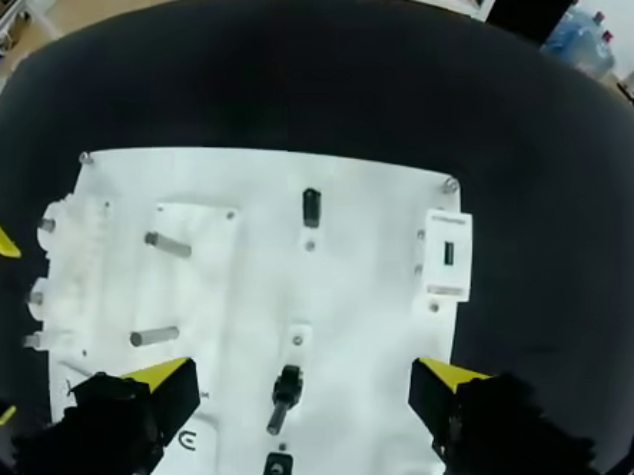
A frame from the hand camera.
### Where along the depth axis is the short black connector near (286, 398), counting from the camera? In centimetres, please. No need to be exact. Leave out the unit.
12

### Estimate the camera's range to the spot at (379, 355). In centimetres, please. No need to be exact. Leave out the unit.
16

### Which one is more in the foreground, the spot at (266, 342) or the spot at (139, 166)?
spot at (266, 342)

### Checking: how far is the spot at (296, 345) from my camera right now? In centimetres, please. No need to be exact. Leave out the unit.
16

### Estimate the camera's range to the spot at (457, 342). In centimetres, please. No need to be exact. Leave out the unit.
16

### What's the straight distance from the spot at (296, 345) over to the short black connector near (286, 398)? In centimetres, please. No need to be exact. Leave out the unit.
4

### Estimate how far the spot at (266, 342) lies from the spot at (379, 355) in the physical scene. In centimetres, please. No need to be exact. Leave out the unit.
6

